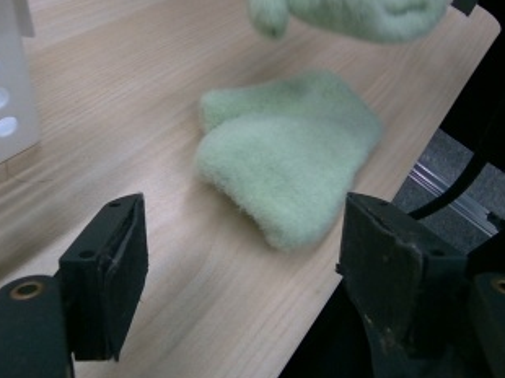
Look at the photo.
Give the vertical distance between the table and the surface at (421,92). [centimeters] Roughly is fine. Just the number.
0

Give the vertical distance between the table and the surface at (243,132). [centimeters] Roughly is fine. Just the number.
2

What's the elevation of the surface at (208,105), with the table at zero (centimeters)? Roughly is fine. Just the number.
2

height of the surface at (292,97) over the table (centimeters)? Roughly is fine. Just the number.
2

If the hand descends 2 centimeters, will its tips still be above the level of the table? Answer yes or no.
yes

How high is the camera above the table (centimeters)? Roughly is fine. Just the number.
14

